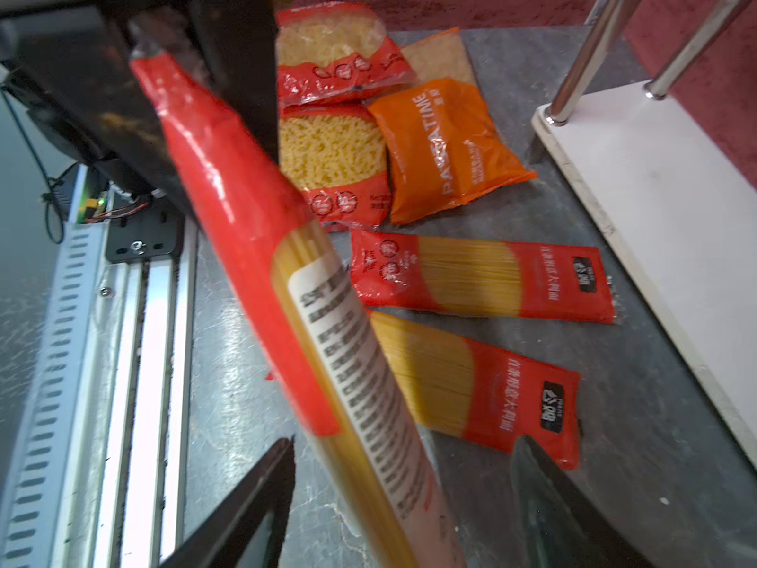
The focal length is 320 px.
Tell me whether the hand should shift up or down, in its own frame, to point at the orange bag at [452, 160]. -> Up
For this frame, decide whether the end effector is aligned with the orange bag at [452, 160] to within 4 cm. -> No
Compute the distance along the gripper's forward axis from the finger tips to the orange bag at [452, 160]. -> 32.5 cm
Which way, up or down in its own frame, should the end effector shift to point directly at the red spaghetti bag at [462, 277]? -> Down
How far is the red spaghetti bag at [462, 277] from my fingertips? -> 25.9 cm
